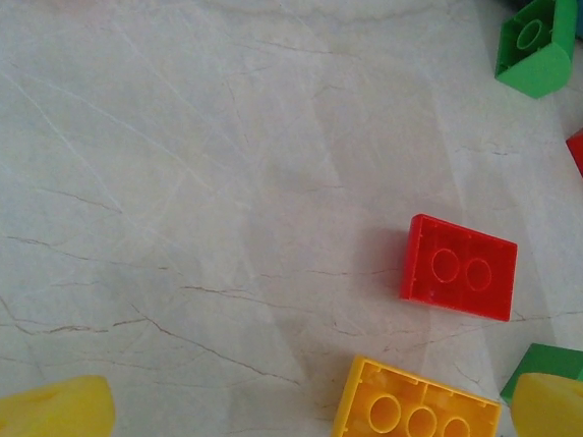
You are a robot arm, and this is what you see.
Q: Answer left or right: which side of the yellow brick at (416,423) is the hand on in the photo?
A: Left.
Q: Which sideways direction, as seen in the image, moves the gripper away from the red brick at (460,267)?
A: Left.
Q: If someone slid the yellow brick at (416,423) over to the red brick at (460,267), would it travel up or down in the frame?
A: Up.
